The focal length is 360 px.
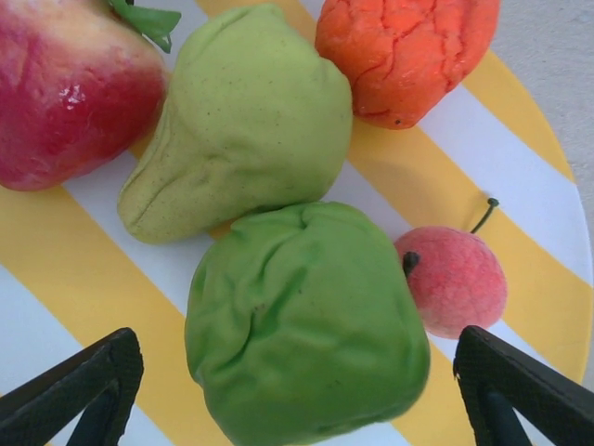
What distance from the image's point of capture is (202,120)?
9.5 centimetres

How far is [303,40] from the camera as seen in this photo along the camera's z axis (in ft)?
0.331

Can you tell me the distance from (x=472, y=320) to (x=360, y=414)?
5.3cm

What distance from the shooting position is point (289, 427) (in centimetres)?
8.8

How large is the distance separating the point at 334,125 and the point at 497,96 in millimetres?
103

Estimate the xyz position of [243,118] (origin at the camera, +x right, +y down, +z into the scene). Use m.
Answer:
(-0.013, -0.026, 0.092)

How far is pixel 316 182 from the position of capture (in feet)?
0.351

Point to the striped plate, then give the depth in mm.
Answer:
(520,177), 157 mm

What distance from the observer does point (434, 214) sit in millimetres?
155

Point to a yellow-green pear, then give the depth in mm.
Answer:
(241, 121), 93 mm

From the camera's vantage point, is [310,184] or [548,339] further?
[548,339]

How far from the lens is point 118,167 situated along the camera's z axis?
0.480 feet

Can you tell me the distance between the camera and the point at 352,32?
113 mm

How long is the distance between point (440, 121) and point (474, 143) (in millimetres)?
18

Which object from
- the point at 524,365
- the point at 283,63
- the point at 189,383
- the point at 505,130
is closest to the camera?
the point at 524,365

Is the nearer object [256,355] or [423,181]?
[256,355]

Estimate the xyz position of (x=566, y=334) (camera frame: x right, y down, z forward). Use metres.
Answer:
(0.114, 0.047, 0.149)

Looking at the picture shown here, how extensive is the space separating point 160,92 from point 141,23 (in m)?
0.021

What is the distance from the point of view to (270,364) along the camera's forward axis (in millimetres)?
86
